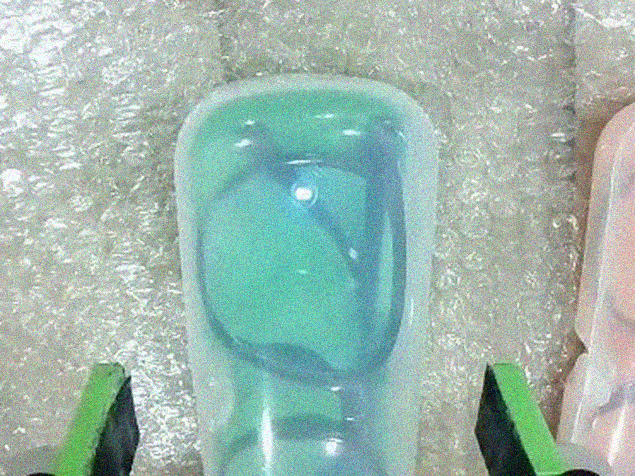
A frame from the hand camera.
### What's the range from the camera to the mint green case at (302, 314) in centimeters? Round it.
Approx. 15cm.

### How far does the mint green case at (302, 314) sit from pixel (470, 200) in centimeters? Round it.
Approx. 6cm.

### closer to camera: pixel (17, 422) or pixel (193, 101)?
Pixel (193, 101).

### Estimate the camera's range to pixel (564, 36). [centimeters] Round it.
Approx. 15cm.

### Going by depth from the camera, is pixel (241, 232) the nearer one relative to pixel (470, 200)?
Yes.

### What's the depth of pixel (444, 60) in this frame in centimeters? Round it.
Approx. 15cm.

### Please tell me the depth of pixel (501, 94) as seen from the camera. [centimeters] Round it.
Approx. 16cm.

